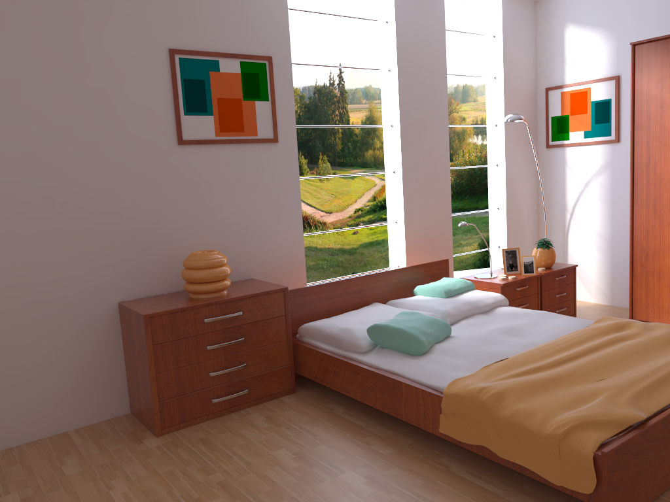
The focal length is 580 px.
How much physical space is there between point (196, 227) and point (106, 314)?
2.24 ft

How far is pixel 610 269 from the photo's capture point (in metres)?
4.79

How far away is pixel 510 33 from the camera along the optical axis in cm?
484

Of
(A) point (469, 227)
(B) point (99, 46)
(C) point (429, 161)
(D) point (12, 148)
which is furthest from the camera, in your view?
(A) point (469, 227)

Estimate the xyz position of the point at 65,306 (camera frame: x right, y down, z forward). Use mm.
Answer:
(-1364, 280, 2939)

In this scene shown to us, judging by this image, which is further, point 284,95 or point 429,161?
point 429,161

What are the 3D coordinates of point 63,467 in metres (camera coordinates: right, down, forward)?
(-1.22, 0.97, 2.61)

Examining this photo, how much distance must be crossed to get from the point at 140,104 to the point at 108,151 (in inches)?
12.1

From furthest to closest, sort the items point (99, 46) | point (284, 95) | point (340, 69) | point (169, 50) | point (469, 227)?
point (469, 227), point (340, 69), point (284, 95), point (169, 50), point (99, 46)

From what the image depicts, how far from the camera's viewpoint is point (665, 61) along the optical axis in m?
3.82

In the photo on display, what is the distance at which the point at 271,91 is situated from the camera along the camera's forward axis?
3.54 m

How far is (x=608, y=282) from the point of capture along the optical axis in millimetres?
4813

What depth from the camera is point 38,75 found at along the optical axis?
2.79 metres

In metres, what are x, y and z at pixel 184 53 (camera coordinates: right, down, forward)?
(-0.83, -1.09, 3.20)

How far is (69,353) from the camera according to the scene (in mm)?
2968

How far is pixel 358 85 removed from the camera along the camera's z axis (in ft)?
20.8

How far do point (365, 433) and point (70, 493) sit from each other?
129 cm

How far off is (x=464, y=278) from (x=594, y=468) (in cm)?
233

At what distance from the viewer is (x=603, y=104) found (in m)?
4.64

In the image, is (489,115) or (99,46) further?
(489,115)

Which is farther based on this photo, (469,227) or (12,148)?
(469,227)

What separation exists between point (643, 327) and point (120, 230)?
277cm

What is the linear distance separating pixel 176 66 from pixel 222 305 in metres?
1.34
